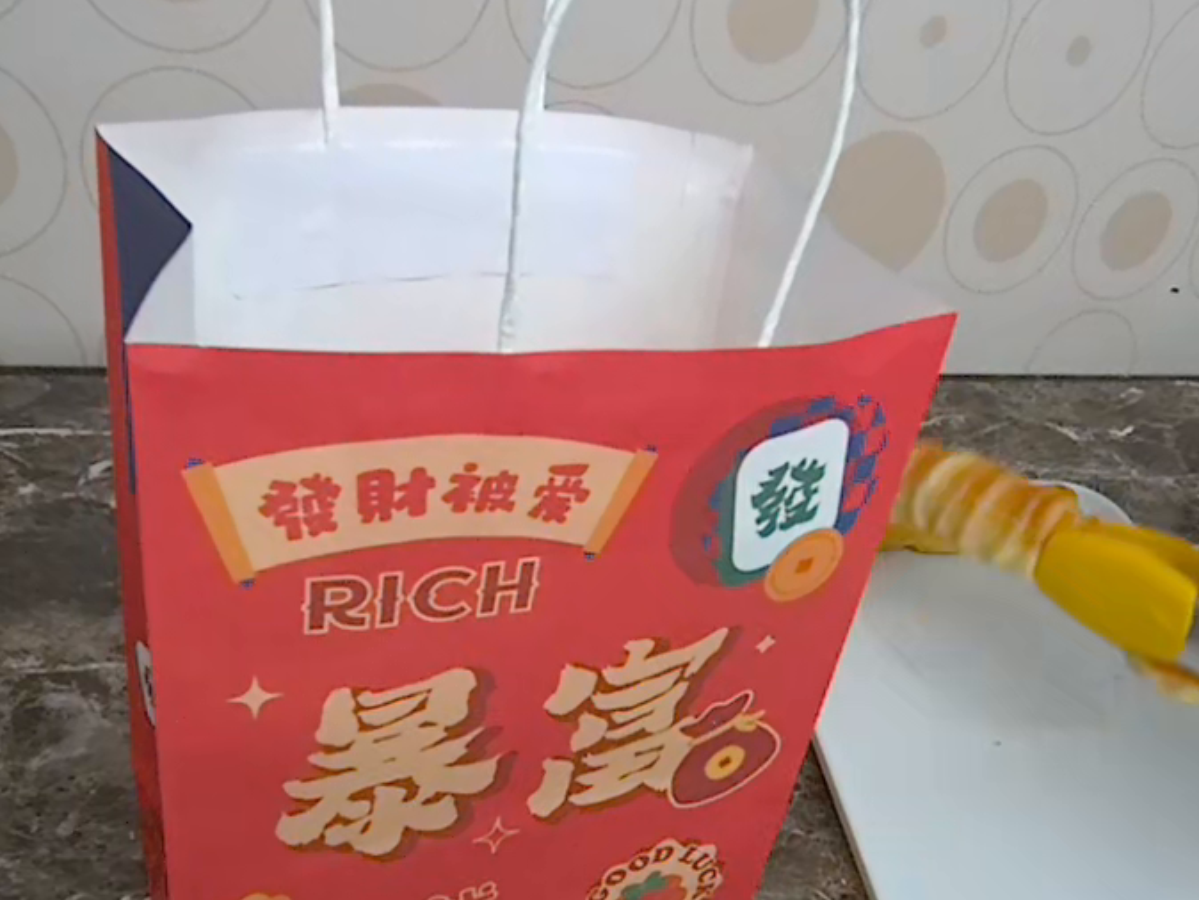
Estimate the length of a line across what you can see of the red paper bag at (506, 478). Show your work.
Actual size ≈ 20.8 cm
Endpoints: (125, 585), (939, 358)
Size in the image = √((939 − 125)² + (585 − 358)²) = 845 px
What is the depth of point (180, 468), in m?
0.25
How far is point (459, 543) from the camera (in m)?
0.29
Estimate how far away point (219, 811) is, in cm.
31.3
